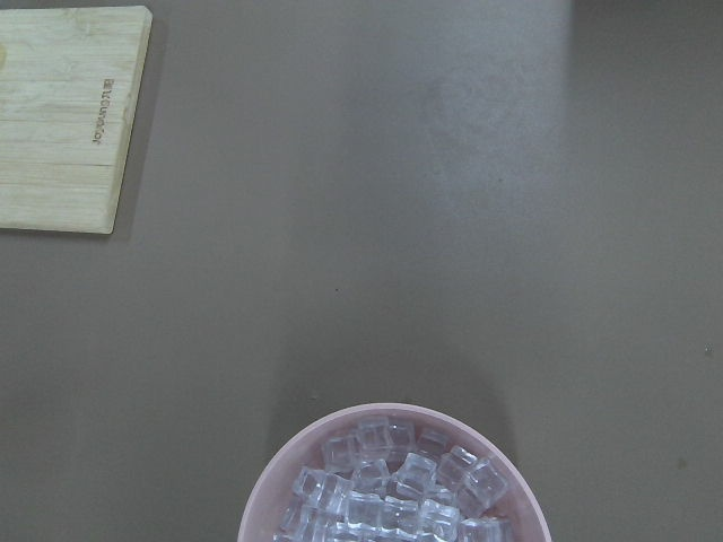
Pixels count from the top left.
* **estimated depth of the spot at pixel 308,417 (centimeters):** 44
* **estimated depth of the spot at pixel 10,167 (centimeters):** 52
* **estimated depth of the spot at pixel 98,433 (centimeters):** 47
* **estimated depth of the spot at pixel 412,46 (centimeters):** 50
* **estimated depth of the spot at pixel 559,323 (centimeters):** 43
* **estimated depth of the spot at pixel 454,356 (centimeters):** 44
